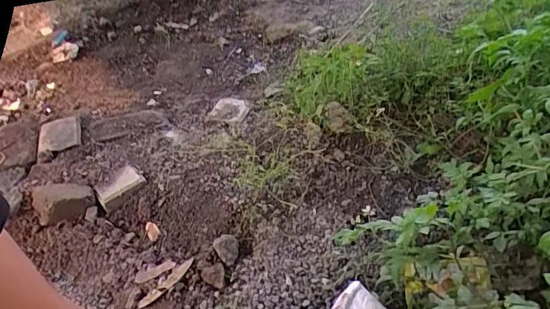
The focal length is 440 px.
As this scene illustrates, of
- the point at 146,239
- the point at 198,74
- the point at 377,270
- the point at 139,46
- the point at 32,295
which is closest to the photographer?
the point at 32,295

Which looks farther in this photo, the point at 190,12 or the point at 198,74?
the point at 190,12

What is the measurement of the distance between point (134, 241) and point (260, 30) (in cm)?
88.8

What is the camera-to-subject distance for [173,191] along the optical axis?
0.915m

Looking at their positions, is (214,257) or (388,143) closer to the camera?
(214,257)

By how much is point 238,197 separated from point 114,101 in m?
0.630

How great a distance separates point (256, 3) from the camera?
1.571 meters

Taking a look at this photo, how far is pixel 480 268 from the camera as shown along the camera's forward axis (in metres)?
0.650

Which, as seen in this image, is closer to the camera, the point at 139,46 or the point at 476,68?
the point at 476,68

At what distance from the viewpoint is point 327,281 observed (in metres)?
0.715

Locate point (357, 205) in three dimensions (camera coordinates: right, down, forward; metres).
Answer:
(0.157, 0.097, 0.837)

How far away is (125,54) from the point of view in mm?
1455

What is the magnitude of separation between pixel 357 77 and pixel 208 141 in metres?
0.373

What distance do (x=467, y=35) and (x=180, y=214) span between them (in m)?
0.749

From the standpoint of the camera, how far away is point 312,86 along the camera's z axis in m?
1.065

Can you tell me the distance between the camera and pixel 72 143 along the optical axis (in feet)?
3.544

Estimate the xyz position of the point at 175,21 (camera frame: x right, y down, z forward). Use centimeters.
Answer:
(-37.1, -49.7, 162.9)

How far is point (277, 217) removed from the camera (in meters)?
0.818

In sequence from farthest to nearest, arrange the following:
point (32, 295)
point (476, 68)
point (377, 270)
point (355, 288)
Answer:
point (476, 68) → point (377, 270) → point (355, 288) → point (32, 295)

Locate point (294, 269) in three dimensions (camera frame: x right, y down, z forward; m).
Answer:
(0.033, 0.196, 0.743)

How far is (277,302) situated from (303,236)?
134 millimetres

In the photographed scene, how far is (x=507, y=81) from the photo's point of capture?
0.702 meters

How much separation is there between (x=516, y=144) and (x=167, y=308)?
2.093 ft
